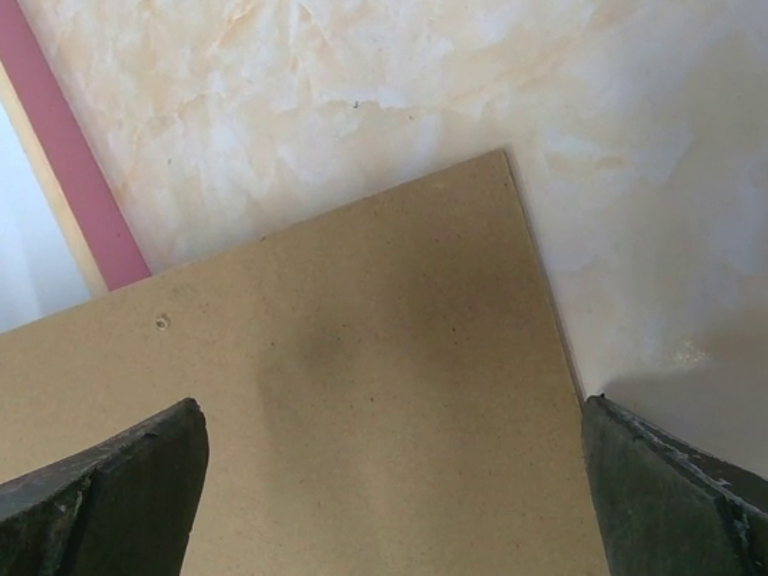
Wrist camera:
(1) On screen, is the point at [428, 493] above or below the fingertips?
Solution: below
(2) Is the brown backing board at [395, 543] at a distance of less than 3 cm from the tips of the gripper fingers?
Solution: no
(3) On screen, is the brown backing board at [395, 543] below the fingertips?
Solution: yes
